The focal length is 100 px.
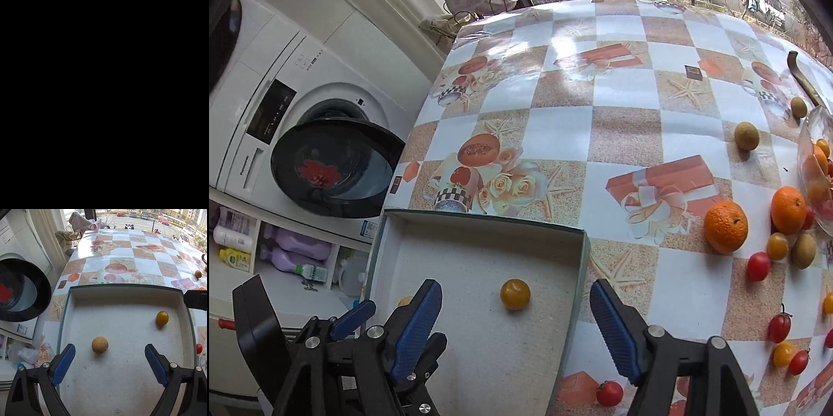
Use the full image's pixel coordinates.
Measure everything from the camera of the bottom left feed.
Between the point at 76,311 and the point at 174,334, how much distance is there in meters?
0.186

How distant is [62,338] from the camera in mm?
137

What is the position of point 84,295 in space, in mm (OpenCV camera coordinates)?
(-36, -33, 181)

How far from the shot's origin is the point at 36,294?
45.2cm

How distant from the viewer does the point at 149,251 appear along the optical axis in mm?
244

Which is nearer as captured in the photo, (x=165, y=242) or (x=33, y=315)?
(x=165, y=242)

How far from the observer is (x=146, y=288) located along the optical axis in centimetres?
15.3

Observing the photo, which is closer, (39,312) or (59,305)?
(59,305)

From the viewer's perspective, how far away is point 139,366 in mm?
125

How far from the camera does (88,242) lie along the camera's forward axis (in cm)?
30.0

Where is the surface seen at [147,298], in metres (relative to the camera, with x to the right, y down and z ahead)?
(0.082, -0.027, 0.170)

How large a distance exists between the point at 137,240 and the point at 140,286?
0.882 ft

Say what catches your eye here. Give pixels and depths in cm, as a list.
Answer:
- shallow open box (125,292): 16.6 cm
- tan longan (99,345): 12.6 cm
- yellow cherry tomato (162,318): 13.7 cm

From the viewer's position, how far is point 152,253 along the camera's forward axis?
239mm

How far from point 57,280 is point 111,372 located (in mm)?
1152

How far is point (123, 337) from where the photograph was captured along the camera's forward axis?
5.85 inches

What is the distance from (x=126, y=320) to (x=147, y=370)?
90mm

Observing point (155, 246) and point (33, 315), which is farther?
point (33, 315)
